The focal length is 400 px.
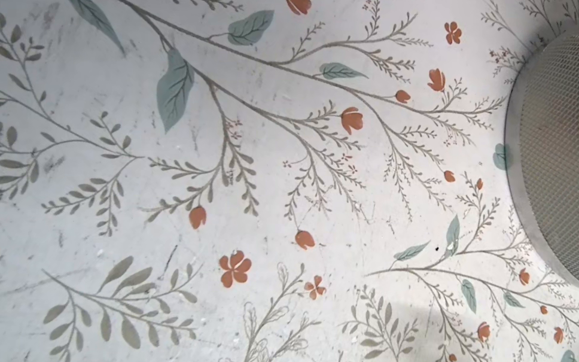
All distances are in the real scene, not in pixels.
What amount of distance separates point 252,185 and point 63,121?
0.285 ft

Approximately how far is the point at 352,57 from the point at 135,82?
0.121m

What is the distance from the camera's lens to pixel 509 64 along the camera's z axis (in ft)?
0.948

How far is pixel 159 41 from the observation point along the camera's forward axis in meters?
0.226

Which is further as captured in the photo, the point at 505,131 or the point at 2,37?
the point at 505,131

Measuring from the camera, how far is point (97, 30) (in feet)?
0.720

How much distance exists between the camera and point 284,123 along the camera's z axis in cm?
23.8

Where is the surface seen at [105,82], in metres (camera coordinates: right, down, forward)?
(-0.083, -0.044, 0.218)

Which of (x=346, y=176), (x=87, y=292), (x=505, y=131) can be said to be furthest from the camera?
(x=505, y=131)

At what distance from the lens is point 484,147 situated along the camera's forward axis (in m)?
0.275

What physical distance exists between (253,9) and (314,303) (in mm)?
160

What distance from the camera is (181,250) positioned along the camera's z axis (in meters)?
0.219

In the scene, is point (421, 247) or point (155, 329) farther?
point (421, 247)

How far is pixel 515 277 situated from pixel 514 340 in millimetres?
42

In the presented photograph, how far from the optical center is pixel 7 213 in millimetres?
205

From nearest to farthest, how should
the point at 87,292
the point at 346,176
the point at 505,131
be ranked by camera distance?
the point at 87,292 → the point at 346,176 → the point at 505,131

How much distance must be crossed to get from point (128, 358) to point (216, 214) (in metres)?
0.071

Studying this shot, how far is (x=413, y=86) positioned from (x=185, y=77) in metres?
0.140

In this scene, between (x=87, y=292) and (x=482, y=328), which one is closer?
(x=87, y=292)

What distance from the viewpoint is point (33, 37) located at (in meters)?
0.213

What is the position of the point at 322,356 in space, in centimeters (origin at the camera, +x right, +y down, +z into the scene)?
(2.0, 9.2, 23.1)

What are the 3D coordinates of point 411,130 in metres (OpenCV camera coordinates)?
(0.083, -0.032, 0.259)

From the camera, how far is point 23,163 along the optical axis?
0.682 ft
